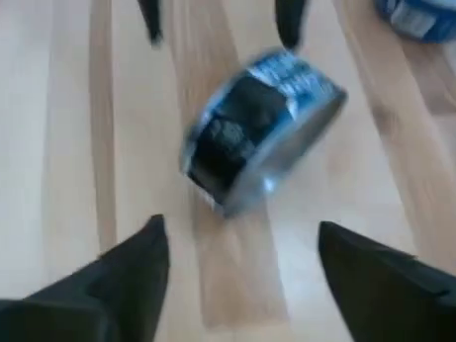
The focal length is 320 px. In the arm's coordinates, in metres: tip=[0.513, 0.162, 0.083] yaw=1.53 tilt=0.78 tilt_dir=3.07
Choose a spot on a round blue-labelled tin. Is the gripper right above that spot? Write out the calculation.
Round blue-labelled tin: pixel (428, 19)
Spot straight below the gripper: (233, 266)
Error right in the image ≈ 0.146 m
Error up in the image ≈ 0.176 m
Image right, in the arm's axes = (cos(yaw), sin(yaw)) = (cos(1.53), sin(1.53)) = (0.041, 0.999)
Image up, in the arm's axes = (-sin(yaw), cos(yaw)) = (-0.999, 0.041)
Move = error right * image right + error up * image up = 0.146 * (0.041, 0.999) + 0.176 * (-0.999, 0.041) = (-0.170, 0.153) m
Goal = tip + move = (0.513, 0.162) + (-0.170, 0.153) = (0.343, 0.315) m
Distance to move = sqrt((-0.170)^2 + 0.153^2) = 0.229 m
Lined up (within 0.02 m)? 0.229 >= 0.02, so no
